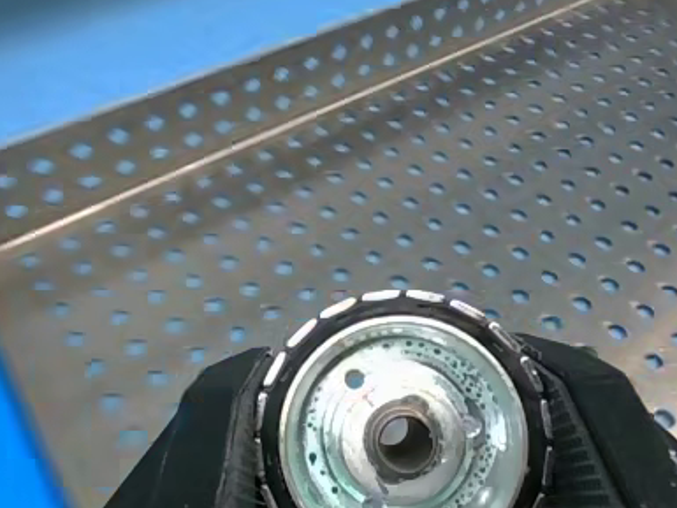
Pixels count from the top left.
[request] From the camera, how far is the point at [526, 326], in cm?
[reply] 24.1 centimetres.
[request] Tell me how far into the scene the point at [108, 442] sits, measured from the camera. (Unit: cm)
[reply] 20.3 centimetres.
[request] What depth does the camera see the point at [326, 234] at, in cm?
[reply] 26.9 centimetres.
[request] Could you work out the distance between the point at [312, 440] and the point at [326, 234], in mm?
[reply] 181 millimetres.
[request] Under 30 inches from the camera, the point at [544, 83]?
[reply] Yep.
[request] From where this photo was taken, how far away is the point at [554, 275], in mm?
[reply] 258 millimetres.
